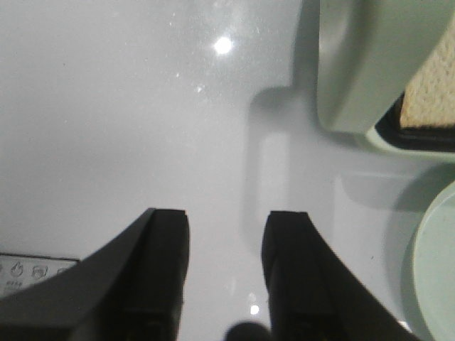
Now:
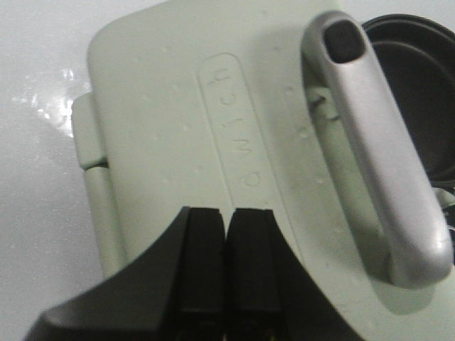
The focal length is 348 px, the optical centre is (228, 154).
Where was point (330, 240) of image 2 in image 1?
out of view
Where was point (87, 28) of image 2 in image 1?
out of view
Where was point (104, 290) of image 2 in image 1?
on the gripper
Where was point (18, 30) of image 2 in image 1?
out of view
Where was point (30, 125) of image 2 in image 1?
out of view
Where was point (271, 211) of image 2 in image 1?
on the gripper
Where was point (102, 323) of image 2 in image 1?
on the gripper
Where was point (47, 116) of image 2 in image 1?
out of view
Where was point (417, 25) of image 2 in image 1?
out of view
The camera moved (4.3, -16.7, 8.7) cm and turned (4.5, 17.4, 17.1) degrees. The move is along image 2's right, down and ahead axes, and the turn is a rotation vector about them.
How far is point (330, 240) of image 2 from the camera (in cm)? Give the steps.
In image 1: out of view, so can't triangulate
Depth: about 20.4 cm
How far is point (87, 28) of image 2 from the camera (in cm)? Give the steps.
In image 1: out of view, so can't triangulate
Depth: about 35.2 cm
